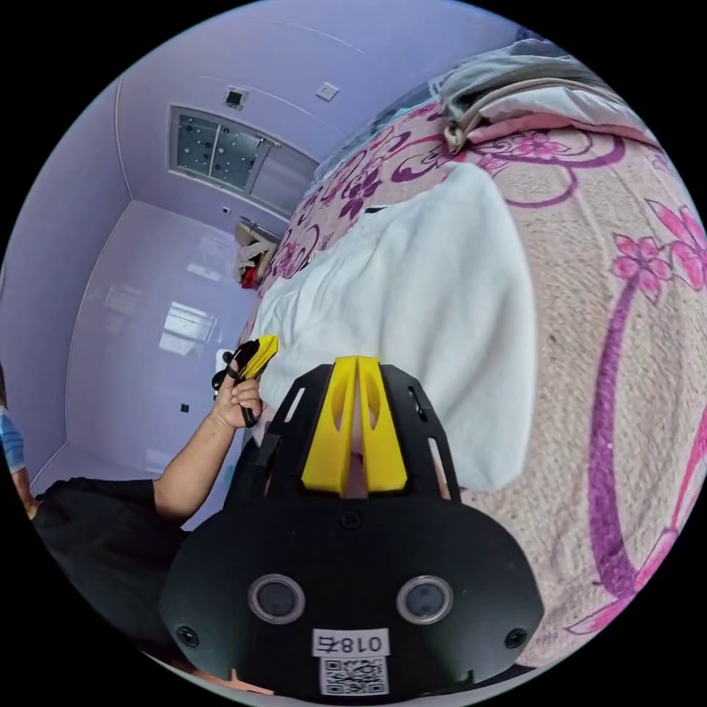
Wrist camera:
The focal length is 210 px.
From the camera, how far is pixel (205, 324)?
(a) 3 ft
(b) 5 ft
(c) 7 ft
c
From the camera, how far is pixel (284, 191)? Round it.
5 ft.
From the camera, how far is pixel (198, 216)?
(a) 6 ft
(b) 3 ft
a
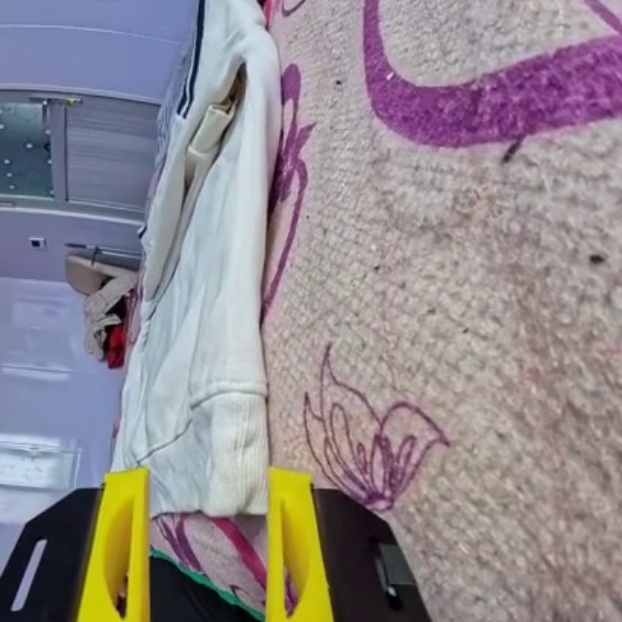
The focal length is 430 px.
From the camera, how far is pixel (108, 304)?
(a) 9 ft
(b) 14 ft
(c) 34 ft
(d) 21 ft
a
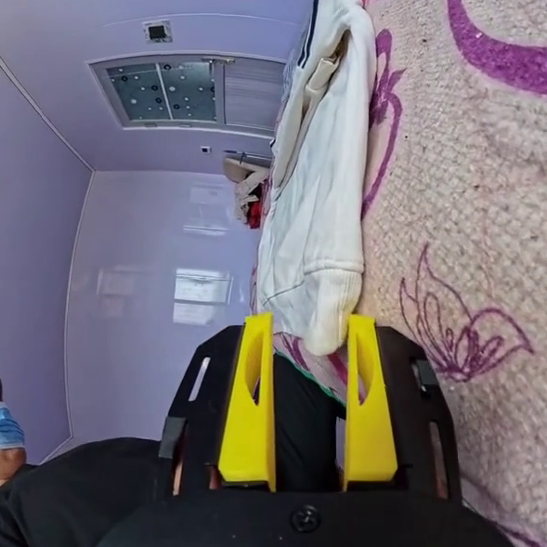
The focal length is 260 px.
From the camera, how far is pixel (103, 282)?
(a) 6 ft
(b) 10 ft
b
